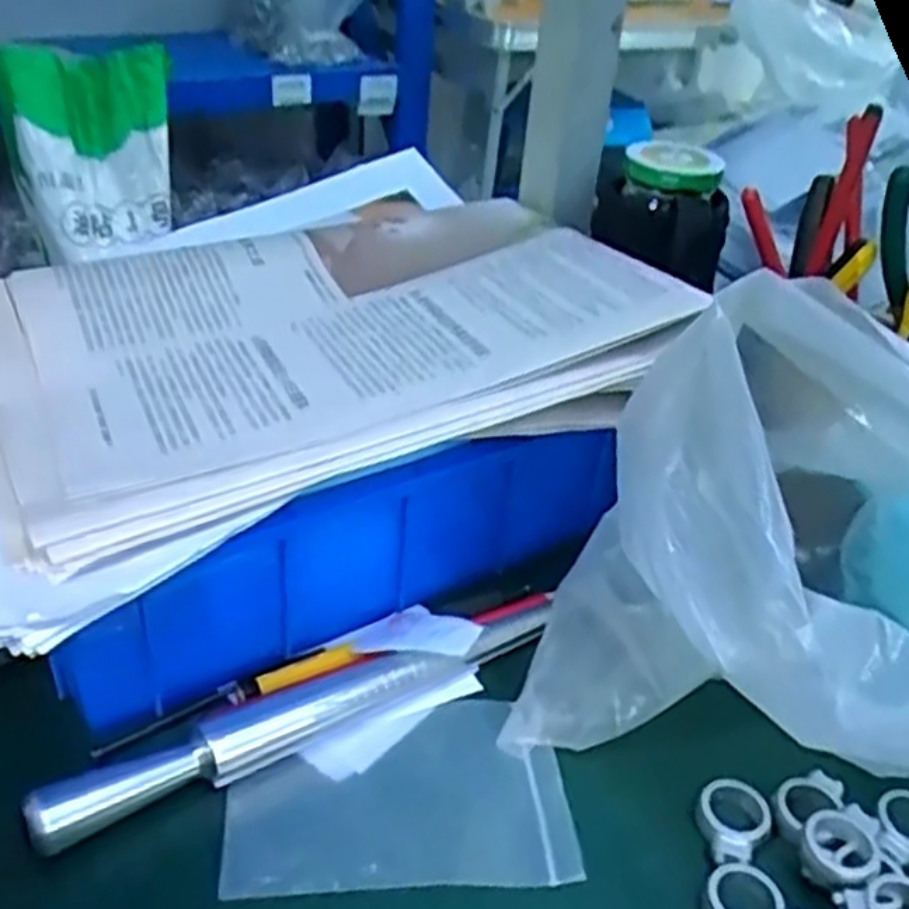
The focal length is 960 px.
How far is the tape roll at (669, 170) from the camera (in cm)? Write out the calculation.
Endpoints: (624, 162), (725, 169)
True span: about 4.9 cm
Span in pixels = sqrt((725 - 624)^2 + (169 - 162)^2) = 101 px
Distance from the camera = focal length * true span / span in pixels = 960 * 4.9 / 101 = 46.6 cm
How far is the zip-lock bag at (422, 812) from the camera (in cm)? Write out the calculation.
Endpoints: (224, 815), (567, 799)
True span: about 12.8 cm
Span in pixels = sqrt((567 - 224)^2 + (815 - 799)^2) = 343 px
Distance from the camera = focal length * true span / span in pixels = 960 * 12.8 / 343 = 35.8 cm
